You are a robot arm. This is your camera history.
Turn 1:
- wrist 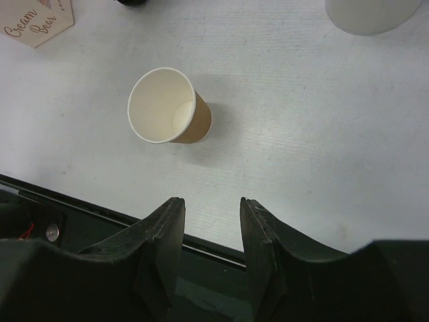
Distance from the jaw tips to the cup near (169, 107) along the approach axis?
218 millimeters along the approach axis.

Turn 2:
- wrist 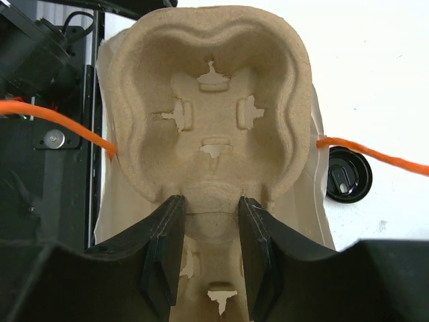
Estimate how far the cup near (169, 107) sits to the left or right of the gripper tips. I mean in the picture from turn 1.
Estimate: 59 millimeters left.

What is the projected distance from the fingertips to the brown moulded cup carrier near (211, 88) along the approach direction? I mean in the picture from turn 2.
Looks like 64 millimeters.

